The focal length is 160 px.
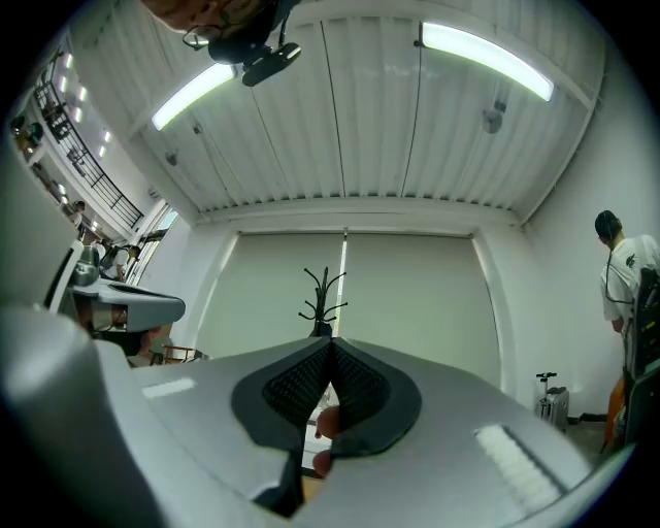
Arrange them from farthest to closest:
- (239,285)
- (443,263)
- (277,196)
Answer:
(277,196) > (239,285) > (443,263)

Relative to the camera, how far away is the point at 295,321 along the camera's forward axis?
1476mm

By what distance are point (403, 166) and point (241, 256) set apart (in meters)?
2.329

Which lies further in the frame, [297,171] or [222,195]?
[222,195]

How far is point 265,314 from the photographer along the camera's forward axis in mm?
1554

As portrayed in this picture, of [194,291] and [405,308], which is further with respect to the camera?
[194,291]

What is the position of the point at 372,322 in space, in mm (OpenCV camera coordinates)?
(379, 576, 1374)

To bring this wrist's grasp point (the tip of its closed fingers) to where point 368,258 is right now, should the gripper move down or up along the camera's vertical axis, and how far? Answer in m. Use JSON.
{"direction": "up", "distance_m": 0.081}

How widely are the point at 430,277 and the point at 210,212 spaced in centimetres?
347.6

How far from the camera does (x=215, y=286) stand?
72.27 inches

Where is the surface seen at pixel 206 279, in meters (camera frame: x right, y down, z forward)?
(-1.663, 0.254, 1.724)

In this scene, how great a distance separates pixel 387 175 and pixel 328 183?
68.2 cm

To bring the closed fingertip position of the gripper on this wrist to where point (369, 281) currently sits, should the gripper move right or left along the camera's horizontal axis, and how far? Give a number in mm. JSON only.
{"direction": "right", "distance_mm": 398}

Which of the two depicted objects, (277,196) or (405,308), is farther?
(277,196)

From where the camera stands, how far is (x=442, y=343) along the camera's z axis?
115.8cm

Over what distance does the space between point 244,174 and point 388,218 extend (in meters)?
1.884

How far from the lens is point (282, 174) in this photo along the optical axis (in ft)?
5.518

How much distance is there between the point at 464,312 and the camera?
1.252 meters

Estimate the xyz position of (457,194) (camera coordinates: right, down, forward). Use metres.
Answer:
(1.545, -0.822, 1.527)

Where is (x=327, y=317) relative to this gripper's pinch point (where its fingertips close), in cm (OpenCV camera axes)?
(-4.0, 49.8, 135.9)

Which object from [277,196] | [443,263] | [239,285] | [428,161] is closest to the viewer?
[428,161]

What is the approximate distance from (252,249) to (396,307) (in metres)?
1.985

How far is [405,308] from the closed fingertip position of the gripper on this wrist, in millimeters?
1527

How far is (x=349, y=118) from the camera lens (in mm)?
1083

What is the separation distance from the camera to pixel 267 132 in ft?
4.028

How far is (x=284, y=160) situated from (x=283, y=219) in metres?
0.768

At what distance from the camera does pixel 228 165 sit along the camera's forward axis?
61.30 inches
